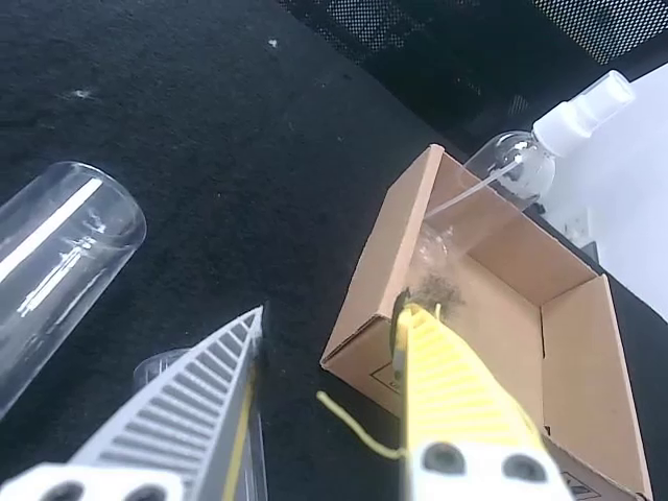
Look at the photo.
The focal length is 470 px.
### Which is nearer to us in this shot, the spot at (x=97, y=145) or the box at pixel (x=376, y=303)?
the box at pixel (x=376, y=303)

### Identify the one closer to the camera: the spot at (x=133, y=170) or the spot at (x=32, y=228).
the spot at (x=32, y=228)

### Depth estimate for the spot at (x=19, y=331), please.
approx. 12.7cm

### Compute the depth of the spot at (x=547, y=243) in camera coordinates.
approx. 30.2cm

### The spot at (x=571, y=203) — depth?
approx. 138.9cm

